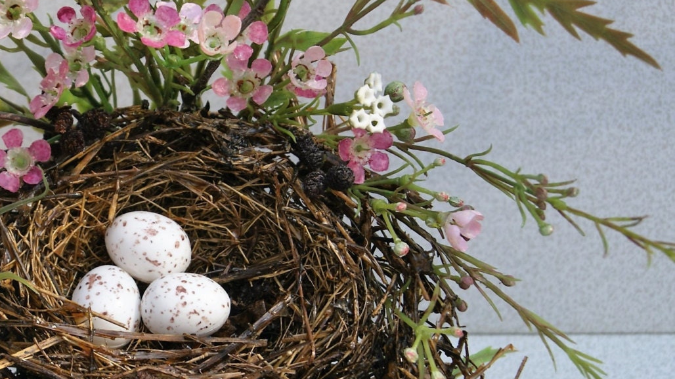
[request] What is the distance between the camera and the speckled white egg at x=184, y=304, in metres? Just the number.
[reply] 0.308
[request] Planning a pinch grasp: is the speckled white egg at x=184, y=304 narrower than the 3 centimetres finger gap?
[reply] Yes.
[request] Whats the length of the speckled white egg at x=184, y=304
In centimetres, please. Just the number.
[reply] 2.1
